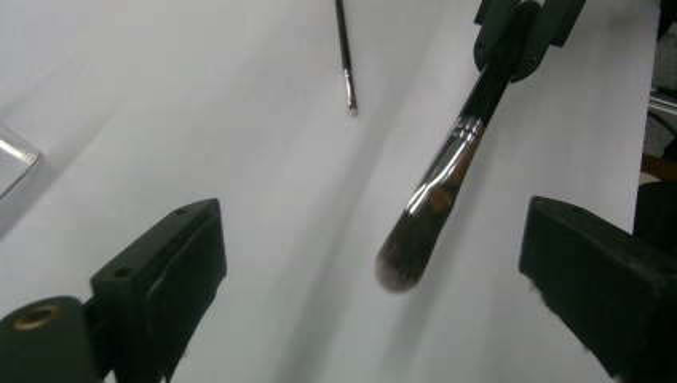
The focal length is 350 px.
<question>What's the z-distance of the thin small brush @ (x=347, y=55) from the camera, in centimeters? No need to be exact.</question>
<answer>24 centimeters</answer>
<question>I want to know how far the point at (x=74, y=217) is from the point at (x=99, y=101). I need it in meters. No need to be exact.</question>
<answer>0.08 meters</answer>
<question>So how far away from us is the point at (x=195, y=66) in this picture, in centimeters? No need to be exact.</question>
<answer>24 centimeters</answer>
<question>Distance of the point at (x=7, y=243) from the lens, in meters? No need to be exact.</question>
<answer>0.18 meters</answer>
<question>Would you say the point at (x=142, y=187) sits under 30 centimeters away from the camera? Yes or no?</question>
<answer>Yes</answer>
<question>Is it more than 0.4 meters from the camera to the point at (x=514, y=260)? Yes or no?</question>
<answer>No</answer>
